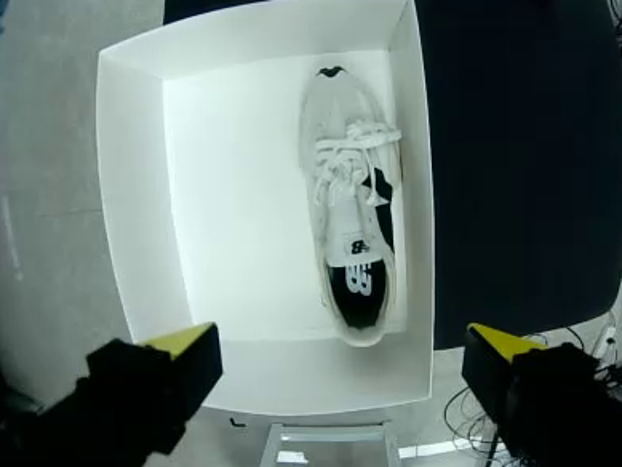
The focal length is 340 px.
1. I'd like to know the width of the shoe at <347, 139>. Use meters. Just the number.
0.083
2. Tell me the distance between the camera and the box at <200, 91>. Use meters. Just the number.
0.386
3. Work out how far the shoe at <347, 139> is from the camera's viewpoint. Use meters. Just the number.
0.321
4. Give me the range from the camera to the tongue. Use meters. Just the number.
0.310
